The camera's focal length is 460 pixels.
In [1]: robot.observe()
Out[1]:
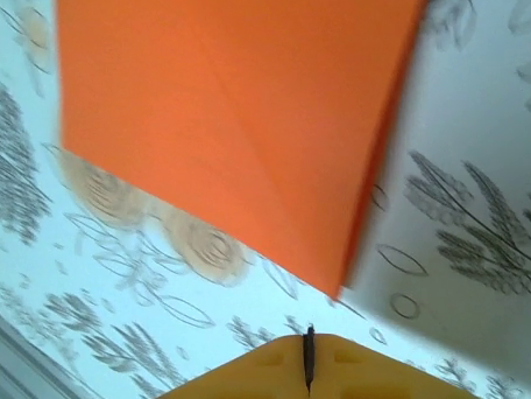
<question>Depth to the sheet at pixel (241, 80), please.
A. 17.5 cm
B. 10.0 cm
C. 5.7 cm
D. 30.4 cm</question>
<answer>B</answer>
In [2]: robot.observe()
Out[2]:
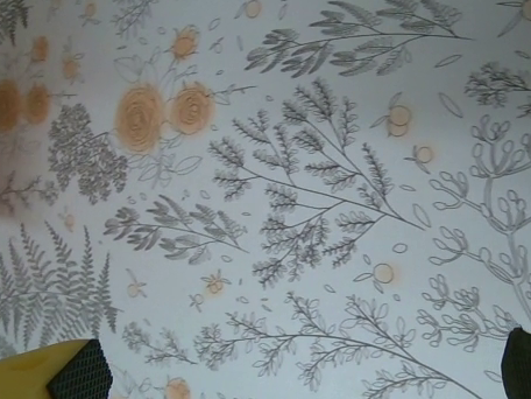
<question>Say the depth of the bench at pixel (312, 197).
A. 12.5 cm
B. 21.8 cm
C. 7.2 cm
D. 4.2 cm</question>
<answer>B</answer>
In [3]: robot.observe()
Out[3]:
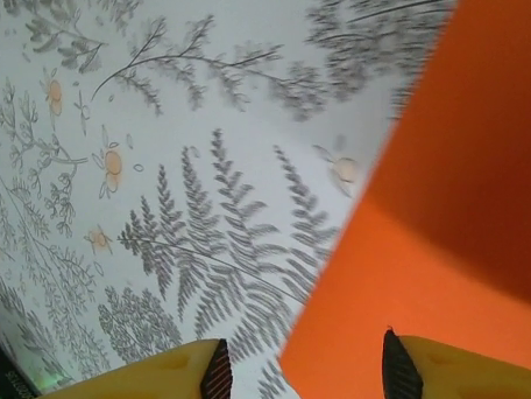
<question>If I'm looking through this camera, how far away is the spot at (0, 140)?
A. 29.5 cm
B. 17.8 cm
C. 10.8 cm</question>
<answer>A</answer>
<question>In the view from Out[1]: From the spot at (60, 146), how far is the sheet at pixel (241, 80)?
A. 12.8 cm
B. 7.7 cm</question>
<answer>B</answer>
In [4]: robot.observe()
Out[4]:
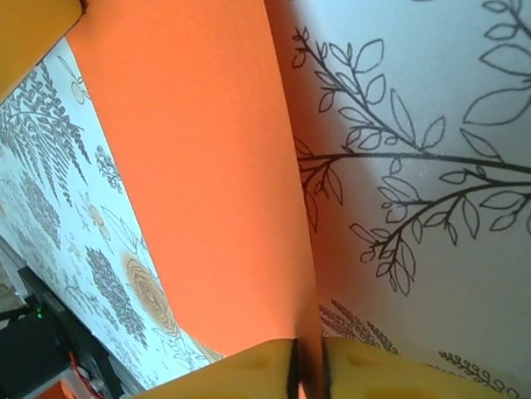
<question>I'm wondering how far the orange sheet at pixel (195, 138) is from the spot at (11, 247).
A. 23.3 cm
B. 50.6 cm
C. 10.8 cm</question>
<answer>B</answer>
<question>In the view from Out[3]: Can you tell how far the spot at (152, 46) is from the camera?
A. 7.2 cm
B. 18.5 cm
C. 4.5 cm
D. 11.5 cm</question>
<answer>B</answer>
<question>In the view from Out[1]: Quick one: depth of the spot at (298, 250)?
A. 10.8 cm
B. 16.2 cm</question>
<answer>A</answer>
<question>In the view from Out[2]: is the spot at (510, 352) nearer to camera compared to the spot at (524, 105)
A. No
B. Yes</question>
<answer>B</answer>
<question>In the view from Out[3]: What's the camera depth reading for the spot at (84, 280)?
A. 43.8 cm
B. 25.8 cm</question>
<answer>B</answer>
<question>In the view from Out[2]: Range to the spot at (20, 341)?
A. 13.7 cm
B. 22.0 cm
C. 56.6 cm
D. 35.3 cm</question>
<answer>D</answer>
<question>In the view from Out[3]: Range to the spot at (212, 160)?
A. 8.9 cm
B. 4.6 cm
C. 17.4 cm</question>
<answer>C</answer>
